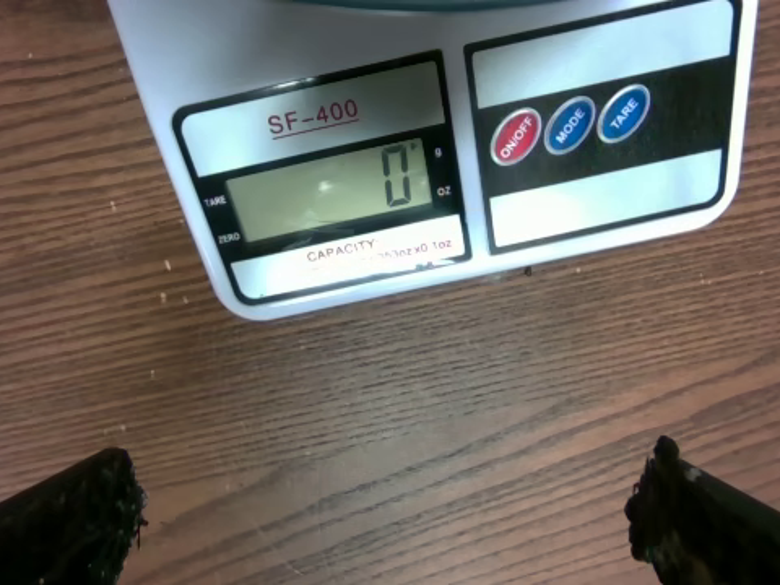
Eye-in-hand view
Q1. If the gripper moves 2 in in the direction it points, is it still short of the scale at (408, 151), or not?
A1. yes

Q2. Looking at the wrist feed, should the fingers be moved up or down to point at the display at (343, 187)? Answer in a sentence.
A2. To aim directly at the display at (343, 187), the end effector must shift, in its own camera frame, up.

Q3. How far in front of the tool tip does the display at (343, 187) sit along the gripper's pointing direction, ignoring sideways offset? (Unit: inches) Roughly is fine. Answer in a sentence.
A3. In the gripper's forward direction, the gap from the tips to the display at (343, 187) measures 3 in.

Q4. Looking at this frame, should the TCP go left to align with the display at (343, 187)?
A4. yes

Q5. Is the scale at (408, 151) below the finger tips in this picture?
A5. No.

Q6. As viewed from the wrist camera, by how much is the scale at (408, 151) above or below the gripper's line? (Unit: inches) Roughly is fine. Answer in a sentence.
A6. In the tool frame, the up-or-down offset from the tool line to the scale at (408, 151) is 2 in up.

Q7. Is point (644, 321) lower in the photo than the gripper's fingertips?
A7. No.

